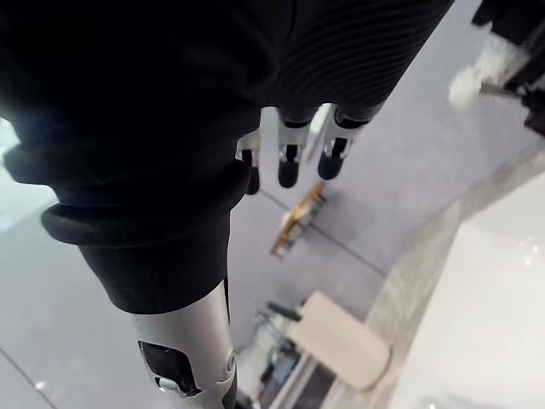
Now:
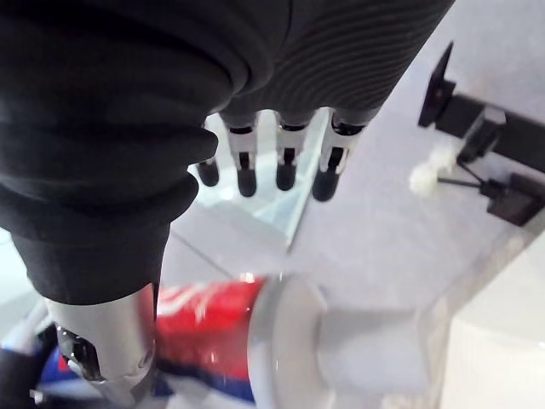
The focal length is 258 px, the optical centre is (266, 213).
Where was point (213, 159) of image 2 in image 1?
[257, 169]
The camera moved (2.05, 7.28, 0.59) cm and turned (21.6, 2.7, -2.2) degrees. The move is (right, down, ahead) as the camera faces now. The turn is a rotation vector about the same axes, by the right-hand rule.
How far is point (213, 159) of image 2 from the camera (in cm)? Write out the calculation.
Same point in image 1: (257, 169)
Lens distortion: small
With the camera's turn undone = (257, 169) rotated by (-21.6, -2.7, 2.2) degrees = (244, 267)
Shift in y = 267 − 159 = 108 px
Pixels from centre = 267 − 213 = 54 px
Depth = (focal length × move down − pixels from centre × move ahead) / shift = (258 × 7.28 − 54 × 0.59) / 108 = (1878.24 − 31.86) / 108 = 1846.38 / 108 = 17.1 cm
